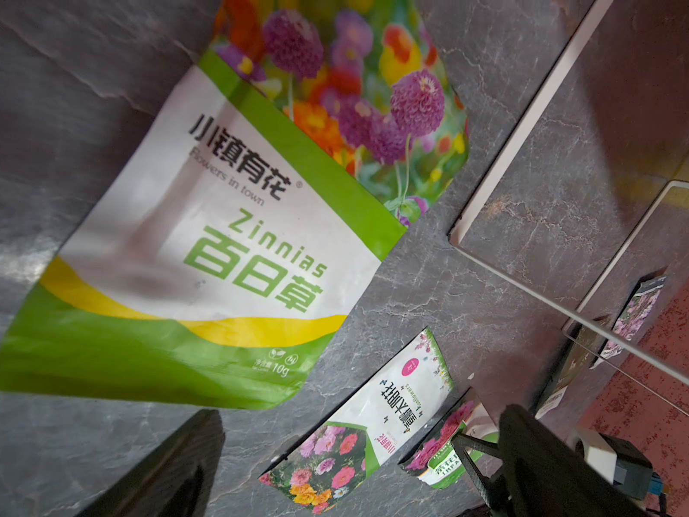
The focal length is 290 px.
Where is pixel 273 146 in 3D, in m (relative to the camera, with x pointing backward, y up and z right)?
(-0.103, 0.037, -0.025)

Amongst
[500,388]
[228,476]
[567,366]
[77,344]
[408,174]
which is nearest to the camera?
[77,344]

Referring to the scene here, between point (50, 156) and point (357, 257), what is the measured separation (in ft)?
0.36

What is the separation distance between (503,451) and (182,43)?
0.16 m

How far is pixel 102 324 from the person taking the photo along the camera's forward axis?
0.350 ft

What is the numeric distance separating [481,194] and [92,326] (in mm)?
194

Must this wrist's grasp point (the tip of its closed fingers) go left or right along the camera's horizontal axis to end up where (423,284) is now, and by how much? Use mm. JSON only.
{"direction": "right", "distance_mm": 47}

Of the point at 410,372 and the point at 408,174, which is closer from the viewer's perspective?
the point at 408,174

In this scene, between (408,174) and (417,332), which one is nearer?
(408,174)

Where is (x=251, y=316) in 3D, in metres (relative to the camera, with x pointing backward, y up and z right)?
(-0.134, -0.025, -0.042)

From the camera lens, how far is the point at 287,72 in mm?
97

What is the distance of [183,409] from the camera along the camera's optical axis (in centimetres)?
14.5

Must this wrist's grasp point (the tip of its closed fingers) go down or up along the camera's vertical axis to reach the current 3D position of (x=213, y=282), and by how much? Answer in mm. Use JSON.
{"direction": "up", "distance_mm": 41}

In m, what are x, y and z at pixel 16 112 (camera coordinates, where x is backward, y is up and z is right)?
(-0.082, 0.037, -0.087)

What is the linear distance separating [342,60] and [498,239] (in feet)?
0.53

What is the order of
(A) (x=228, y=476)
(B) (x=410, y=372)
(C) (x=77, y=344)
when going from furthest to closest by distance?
(B) (x=410, y=372) → (A) (x=228, y=476) → (C) (x=77, y=344)

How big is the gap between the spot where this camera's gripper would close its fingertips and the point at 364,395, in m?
0.12

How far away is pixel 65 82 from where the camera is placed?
0.08 metres

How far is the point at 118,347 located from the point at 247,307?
46 mm

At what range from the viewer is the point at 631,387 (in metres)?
0.63

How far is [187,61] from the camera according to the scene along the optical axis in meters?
0.09

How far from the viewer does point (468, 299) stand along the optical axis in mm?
222

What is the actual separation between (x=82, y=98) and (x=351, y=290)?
11.9 centimetres

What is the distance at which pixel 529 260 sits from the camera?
9.41 inches

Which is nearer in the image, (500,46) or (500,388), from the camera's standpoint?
(500,46)

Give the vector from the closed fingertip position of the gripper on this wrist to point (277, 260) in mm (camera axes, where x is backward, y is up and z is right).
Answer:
(-27, 49, -33)

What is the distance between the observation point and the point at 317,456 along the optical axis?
0.681 ft
